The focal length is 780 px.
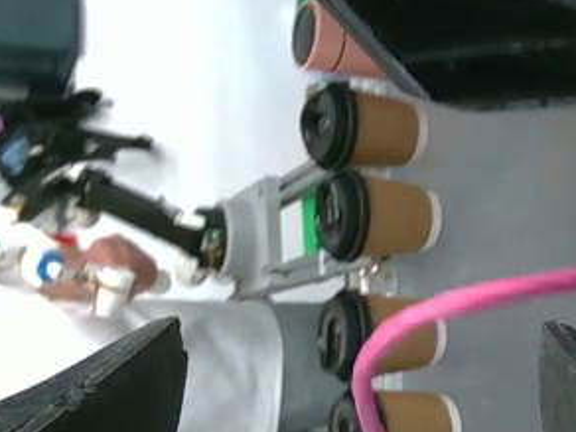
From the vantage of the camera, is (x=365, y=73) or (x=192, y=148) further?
(x=192, y=148)

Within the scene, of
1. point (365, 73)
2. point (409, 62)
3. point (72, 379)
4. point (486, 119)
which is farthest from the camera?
point (365, 73)

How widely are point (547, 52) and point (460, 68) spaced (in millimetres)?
21

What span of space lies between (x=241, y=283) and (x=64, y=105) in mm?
1354

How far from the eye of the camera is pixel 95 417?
10.8 centimetres

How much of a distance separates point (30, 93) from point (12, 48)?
0.203 meters

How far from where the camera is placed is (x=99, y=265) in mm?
1118

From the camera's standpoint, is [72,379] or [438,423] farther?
[438,423]

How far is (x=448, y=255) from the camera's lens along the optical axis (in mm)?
727

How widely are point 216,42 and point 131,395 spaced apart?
7.815ft

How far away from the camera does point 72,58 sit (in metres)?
2.325

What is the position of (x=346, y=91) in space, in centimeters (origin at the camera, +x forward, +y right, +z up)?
(73.4, 5.6, 11.7)

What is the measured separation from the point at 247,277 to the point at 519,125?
0.555 m

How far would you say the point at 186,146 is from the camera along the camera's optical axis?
2.349 metres

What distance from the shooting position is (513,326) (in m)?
0.630

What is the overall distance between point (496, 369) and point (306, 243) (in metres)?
0.402

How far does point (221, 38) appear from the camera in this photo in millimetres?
2437

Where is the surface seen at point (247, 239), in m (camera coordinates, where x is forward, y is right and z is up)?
(1.083, -0.053, -0.033)

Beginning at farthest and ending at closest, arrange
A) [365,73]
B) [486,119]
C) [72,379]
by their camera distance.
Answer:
[365,73], [486,119], [72,379]

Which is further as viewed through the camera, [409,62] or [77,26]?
[77,26]

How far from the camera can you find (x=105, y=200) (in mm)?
1118

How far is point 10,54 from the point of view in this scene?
2303 millimetres

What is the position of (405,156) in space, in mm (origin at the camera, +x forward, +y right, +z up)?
(771, 118, 59)
